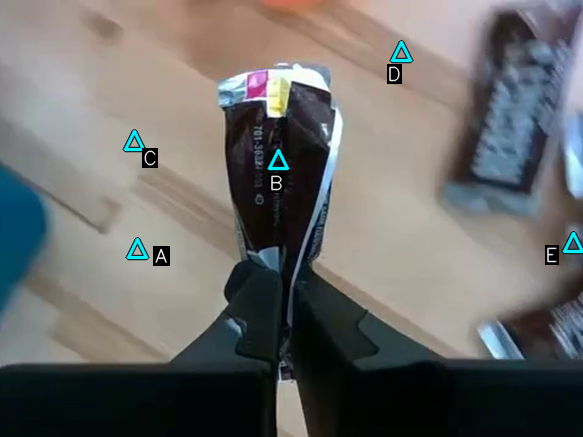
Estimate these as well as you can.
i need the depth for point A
18.1 centimeters
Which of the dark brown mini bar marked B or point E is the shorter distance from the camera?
The dark brown mini bar marked B
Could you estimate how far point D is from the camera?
17.4 centimeters
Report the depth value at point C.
18.0 centimeters
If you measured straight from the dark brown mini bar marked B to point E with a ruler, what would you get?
14.1 centimeters
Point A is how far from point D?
14.8 centimeters
